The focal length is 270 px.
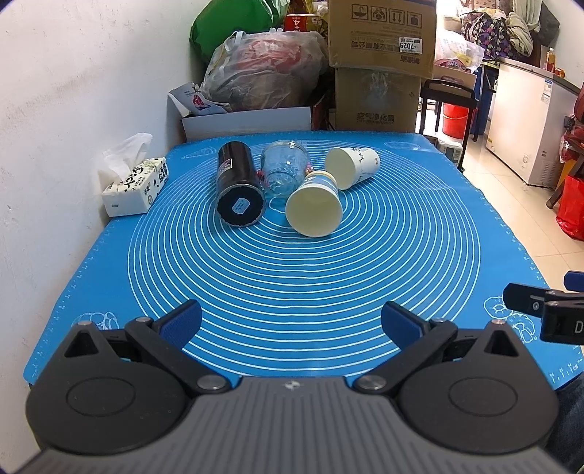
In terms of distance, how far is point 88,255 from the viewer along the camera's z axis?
0.346m

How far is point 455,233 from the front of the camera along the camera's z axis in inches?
13.49

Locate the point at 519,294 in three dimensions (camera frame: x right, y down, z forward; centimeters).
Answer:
(15.1, 3.8, 13.4)

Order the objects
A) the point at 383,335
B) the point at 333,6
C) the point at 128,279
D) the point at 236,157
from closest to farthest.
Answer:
the point at 383,335
the point at 128,279
the point at 236,157
the point at 333,6

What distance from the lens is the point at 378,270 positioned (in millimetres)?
302

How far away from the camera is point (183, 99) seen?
2.080 feet

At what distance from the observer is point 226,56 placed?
26.04 inches

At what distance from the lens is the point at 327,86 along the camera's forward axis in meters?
0.765

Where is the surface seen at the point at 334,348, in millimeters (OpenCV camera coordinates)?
(37, 101, 231)

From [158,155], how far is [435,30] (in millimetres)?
759

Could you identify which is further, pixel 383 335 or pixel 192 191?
pixel 192 191

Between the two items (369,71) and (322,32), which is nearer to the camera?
(369,71)

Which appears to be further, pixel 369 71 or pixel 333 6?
pixel 369 71

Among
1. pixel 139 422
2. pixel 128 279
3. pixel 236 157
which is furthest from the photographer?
pixel 236 157

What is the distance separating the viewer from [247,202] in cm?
35.7

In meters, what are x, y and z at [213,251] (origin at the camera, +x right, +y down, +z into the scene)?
(-0.104, 0.017, 0.343)

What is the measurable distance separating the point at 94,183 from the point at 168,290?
276 millimetres

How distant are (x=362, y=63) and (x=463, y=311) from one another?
0.576m

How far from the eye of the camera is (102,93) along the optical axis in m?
0.361

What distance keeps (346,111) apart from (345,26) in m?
0.258

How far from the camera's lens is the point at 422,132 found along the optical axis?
2.447ft

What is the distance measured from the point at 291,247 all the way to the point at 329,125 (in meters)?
0.580

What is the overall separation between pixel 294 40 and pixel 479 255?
28.50 inches
